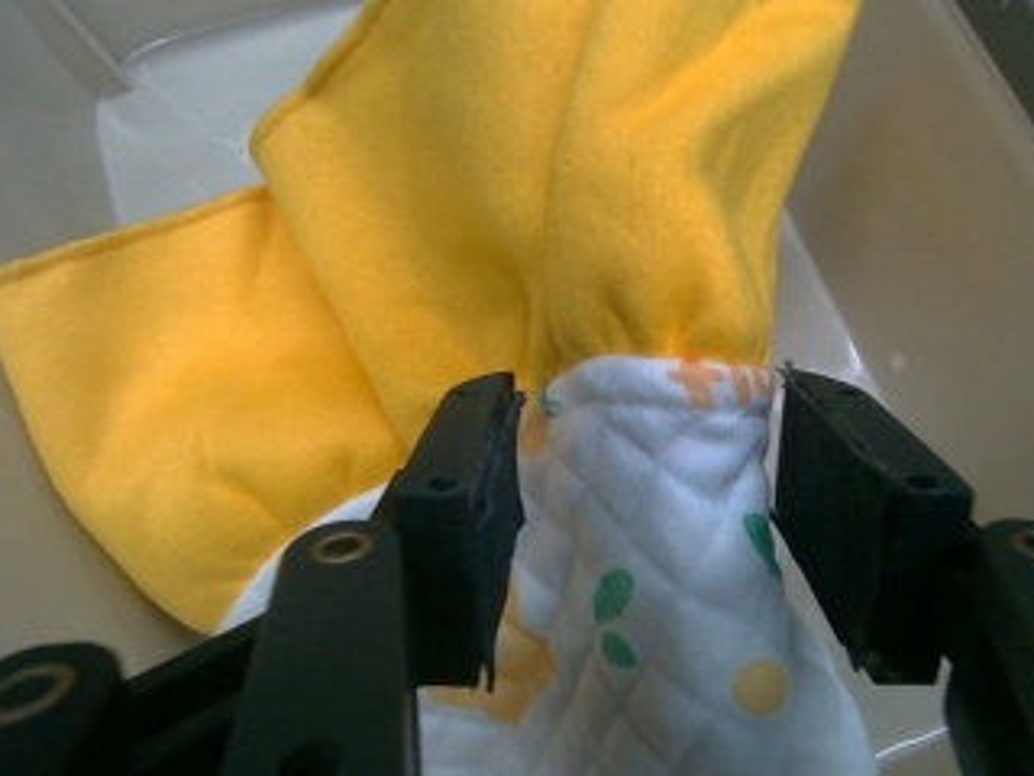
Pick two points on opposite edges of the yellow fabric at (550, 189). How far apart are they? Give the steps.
Actual size: about 15.1 cm
Endpoints: (37, 440), (841, 47)
Apparent size = sqrt((841 - 37)^2 + (440 - 47)^2) = 895 px
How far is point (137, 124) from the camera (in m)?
0.20
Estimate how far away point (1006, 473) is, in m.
0.15
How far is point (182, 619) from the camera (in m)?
0.14
